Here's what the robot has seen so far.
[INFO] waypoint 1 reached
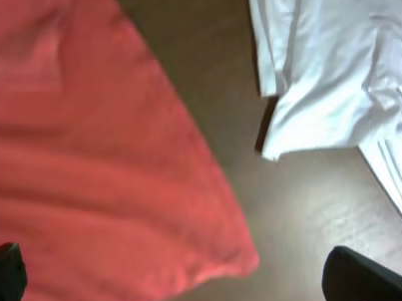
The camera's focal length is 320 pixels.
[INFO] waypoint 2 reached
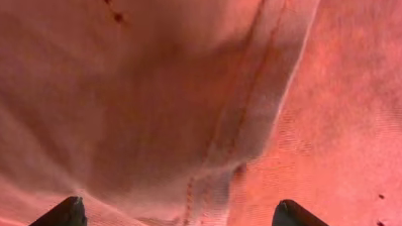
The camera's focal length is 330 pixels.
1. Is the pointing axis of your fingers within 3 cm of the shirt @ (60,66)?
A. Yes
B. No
B
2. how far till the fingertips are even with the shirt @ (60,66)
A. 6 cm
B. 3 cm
B
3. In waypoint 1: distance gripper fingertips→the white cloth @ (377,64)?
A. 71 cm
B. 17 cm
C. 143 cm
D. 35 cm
D
